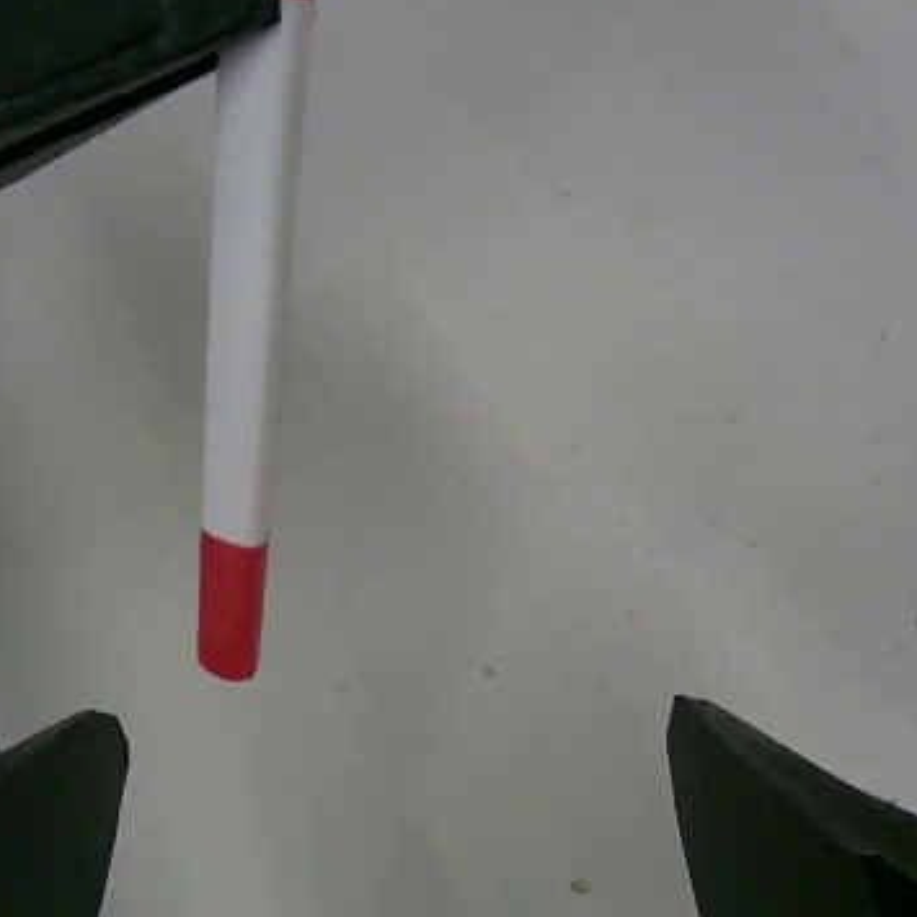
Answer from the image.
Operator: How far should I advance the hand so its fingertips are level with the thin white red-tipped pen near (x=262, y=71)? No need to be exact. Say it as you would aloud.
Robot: Sixty-nine millimetres.
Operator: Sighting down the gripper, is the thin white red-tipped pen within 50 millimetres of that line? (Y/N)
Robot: N.
